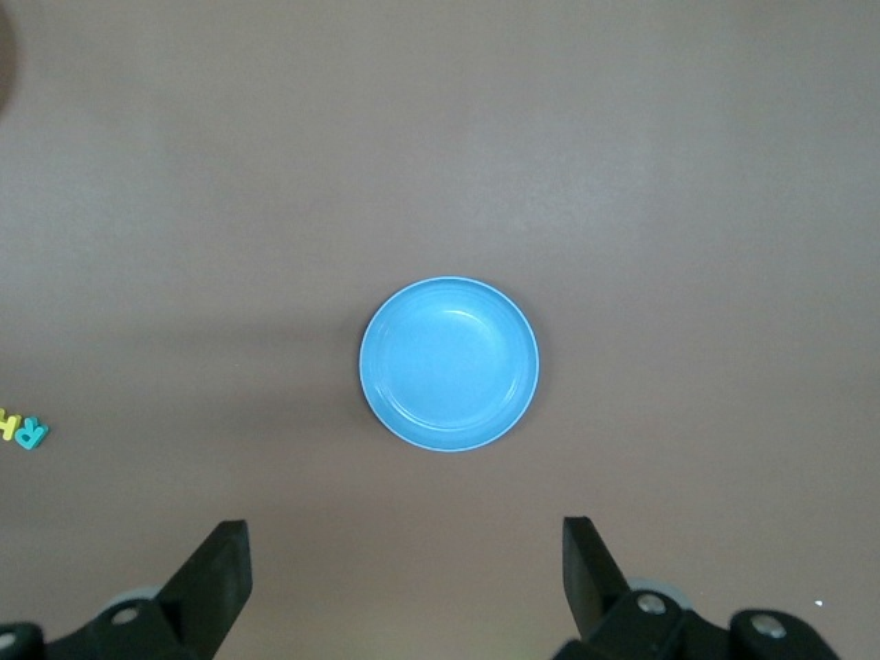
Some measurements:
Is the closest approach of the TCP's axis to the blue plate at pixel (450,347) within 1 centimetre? no
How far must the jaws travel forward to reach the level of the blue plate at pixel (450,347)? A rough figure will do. 44 centimetres
